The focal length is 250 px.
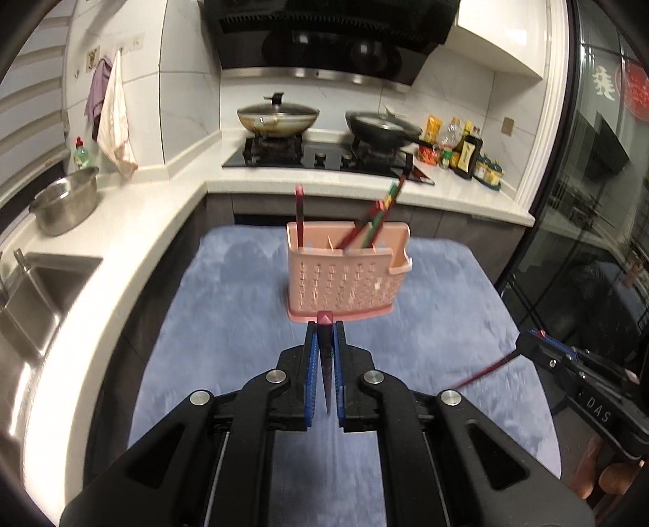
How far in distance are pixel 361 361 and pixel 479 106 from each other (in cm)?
157.1

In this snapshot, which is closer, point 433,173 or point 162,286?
point 162,286

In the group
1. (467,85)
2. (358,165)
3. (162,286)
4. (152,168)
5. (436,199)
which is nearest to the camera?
(162,286)

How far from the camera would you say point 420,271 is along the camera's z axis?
1.726 feet

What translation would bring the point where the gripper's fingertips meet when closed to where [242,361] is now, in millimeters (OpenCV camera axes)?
(-120, 108, 199)

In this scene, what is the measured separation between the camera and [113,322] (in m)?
0.276

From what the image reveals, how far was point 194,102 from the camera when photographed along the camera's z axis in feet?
2.306

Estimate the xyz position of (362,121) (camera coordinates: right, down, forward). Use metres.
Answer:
(0.140, -0.530, 0.815)

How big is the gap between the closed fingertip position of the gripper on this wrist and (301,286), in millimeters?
221

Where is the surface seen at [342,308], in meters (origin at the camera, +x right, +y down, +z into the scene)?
(0.027, 0.072, 0.393)

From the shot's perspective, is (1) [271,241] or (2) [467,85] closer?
(1) [271,241]

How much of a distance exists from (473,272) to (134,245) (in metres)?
0.775

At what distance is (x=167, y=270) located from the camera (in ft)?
1.604

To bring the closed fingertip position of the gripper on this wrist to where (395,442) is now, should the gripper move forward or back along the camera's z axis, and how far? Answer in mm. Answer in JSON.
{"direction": "back", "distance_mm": 82}

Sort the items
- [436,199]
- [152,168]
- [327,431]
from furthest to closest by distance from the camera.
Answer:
[436,199] → [152,168] → [327,431]

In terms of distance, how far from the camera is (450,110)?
1044 millimetres

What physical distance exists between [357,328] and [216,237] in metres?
0.372

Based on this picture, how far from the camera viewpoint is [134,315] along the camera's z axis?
356 millimetres

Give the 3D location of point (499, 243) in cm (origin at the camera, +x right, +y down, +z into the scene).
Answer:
(78.2, -8.7, 91.8)

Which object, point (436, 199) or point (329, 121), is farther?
point (329, 121)

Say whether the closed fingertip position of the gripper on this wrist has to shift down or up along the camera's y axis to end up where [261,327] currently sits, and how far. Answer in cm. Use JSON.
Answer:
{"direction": "down", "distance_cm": 6.7}

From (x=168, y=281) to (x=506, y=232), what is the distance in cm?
123.0

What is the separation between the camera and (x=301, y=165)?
2.609ft

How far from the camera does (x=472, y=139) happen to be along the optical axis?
35.37 inches

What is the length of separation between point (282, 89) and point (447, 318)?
1160 mm

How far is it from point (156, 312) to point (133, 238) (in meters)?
0.166

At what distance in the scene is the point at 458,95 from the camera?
0.979 metres
